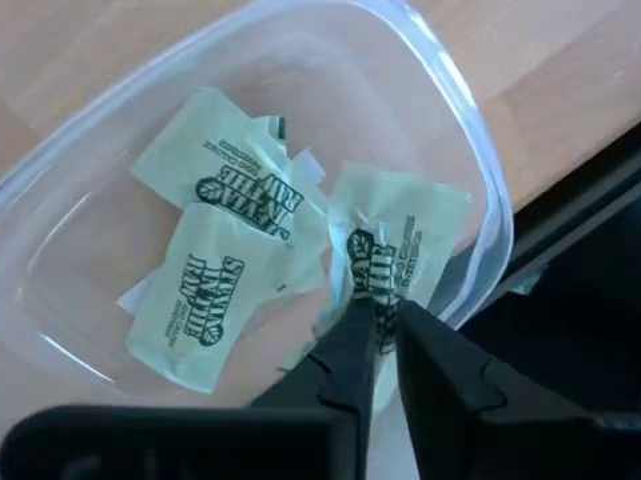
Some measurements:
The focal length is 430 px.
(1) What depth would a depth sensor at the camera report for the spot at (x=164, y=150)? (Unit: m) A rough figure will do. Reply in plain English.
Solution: 0.12 m from the camera.
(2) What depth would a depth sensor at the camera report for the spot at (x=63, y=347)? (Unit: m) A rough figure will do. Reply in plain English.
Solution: 0.14 m from the camera.
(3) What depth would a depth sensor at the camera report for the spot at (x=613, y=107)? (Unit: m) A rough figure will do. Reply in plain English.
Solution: 0.16 m from the camera.
